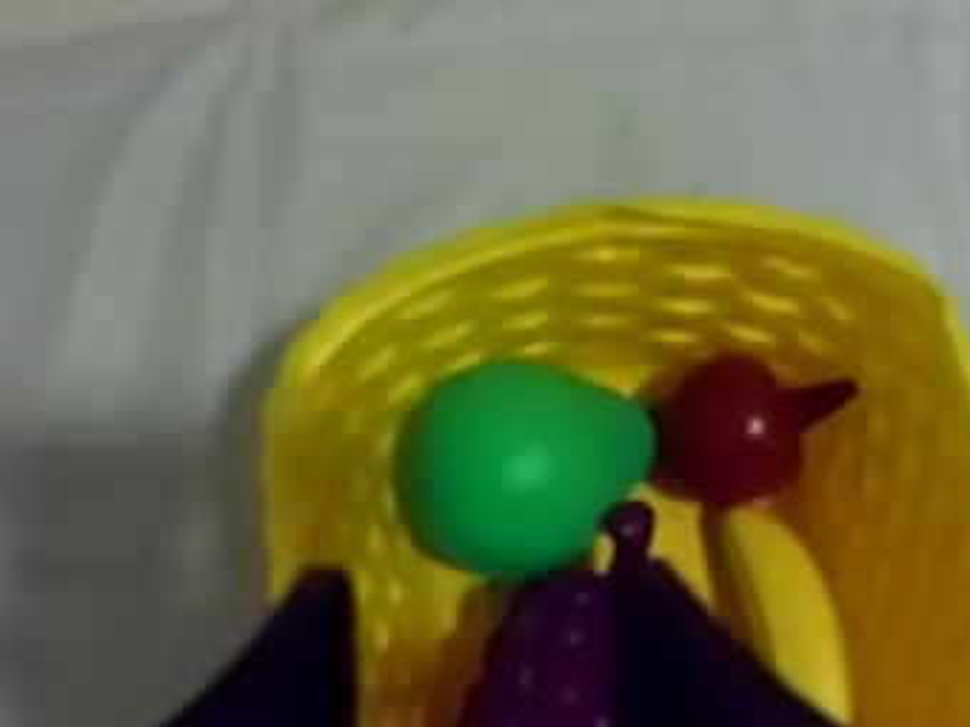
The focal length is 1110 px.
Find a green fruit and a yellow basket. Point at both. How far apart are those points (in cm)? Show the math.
Green fruit: at (526, 443), depth ≈ 33.9 cm
Yellow basket: at (606, 286), depth ≈ 33.8 cm
Gap across the image ≈ 5.4 cm
Depth gap = 33.9 - 33.8 = 0.1 cm
Distance = √(gap across the image² + depth gap²) = √(5.4² + 0.1²) = 5.4 cm
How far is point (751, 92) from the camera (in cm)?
43.3
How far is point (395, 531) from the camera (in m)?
0.354
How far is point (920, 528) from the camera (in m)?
0.300
